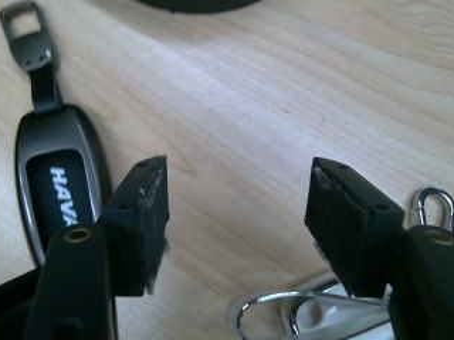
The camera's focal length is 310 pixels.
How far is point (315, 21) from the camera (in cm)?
17.4
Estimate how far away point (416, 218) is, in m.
0.157
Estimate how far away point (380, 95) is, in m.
0.169
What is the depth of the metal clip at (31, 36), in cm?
15.1
